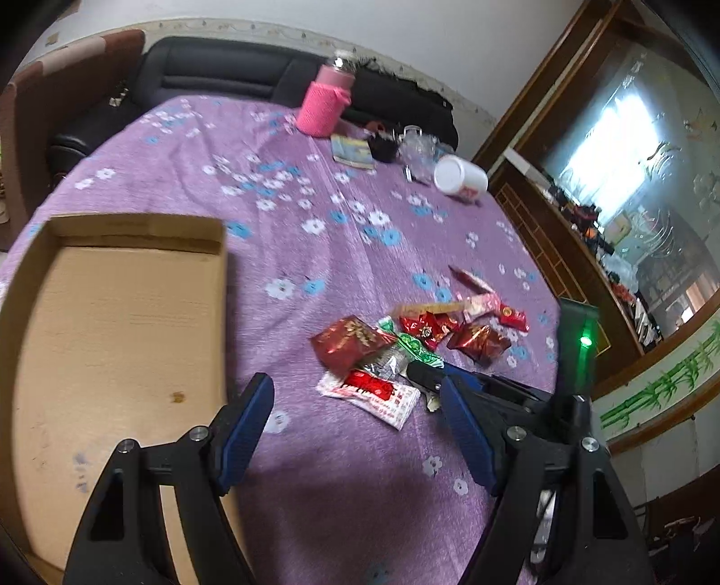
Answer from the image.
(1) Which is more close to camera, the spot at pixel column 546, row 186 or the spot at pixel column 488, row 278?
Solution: The spot at pixel column 488, row 278.
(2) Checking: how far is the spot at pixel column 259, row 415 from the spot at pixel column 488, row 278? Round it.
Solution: Approx. 16 inches.
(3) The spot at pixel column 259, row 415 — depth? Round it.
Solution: Approx. 4 inches.
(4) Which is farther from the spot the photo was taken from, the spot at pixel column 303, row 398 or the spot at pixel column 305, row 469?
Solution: The spot at pixel column 303, row 398.
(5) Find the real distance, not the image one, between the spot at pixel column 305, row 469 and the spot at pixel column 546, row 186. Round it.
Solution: Approx. 61 inches.
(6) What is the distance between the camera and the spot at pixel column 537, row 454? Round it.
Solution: Approx. 2 inches.
